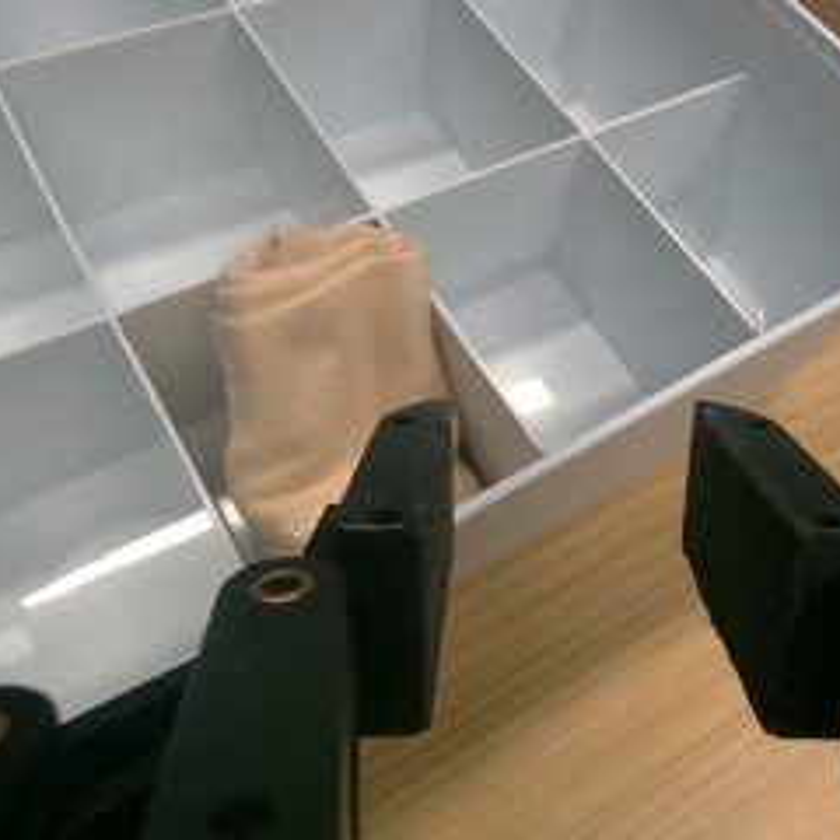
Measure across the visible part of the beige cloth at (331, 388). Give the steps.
Real span ≈ 4.7 cm
Edge pixels: (230, 396), (443, 380)
Span in the image = √((443 − 230)² + (396 − 380)²) = 214 px
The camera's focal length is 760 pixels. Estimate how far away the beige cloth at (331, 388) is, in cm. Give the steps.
Distance from the camera = focal length × real span / span in the image = 760 × 4.7 / 214 = 16.7 cm
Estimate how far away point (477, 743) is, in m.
0.181
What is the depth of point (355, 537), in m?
0.071
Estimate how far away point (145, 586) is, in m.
0.183
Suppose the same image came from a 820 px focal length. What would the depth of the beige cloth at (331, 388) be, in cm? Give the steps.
Distance from the camera = focal length × real span / span in the image = 820 × 4.7 / 214 = 18.0 cm
